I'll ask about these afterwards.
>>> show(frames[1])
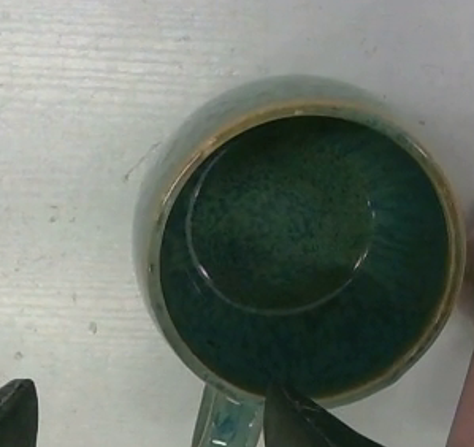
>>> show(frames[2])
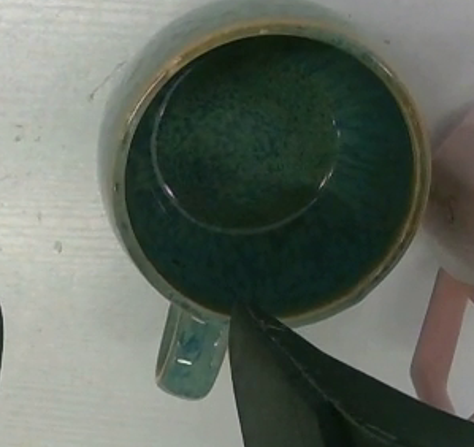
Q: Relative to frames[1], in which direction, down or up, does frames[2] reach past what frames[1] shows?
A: down
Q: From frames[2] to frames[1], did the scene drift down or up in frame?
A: down
